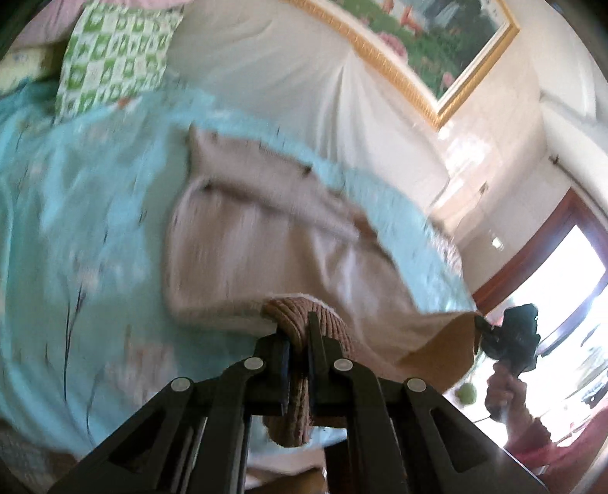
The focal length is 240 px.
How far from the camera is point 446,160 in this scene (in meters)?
1.18

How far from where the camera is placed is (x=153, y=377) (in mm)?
130

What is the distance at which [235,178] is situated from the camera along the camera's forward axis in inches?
13.59

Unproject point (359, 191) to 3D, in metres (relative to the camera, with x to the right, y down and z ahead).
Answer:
(0.180, -0.183, 0.752)

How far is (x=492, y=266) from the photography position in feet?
5.63

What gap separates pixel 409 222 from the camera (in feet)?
3.08

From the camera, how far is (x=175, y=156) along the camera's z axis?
307 mm

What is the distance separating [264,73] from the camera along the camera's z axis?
0.51m

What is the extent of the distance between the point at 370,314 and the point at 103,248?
36.3 cm

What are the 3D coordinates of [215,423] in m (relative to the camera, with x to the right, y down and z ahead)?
(-0.023, 0.047, 0.047)

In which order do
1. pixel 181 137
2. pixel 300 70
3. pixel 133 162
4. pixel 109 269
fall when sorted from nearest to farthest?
1. pixel 109 269
2. pixel 133 162
3. pixel 181 137
4. pixel 300 70

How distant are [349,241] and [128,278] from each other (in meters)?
0.40

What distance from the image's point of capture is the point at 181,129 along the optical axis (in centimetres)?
37.0

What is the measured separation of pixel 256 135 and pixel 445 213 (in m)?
1.52

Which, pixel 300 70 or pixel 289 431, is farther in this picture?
pixel 300 70

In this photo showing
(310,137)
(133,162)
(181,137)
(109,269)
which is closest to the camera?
(109,269)

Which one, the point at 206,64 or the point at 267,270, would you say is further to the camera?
the point at 206,64

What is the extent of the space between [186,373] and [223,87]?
2.155 ft

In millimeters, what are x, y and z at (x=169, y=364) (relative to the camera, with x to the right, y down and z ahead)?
(-102, 88, 144)

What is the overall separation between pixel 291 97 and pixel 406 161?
22.86 inches

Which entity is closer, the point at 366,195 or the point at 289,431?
the point at 289,431

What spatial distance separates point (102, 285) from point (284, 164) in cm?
46.3

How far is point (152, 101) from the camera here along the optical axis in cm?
36.4
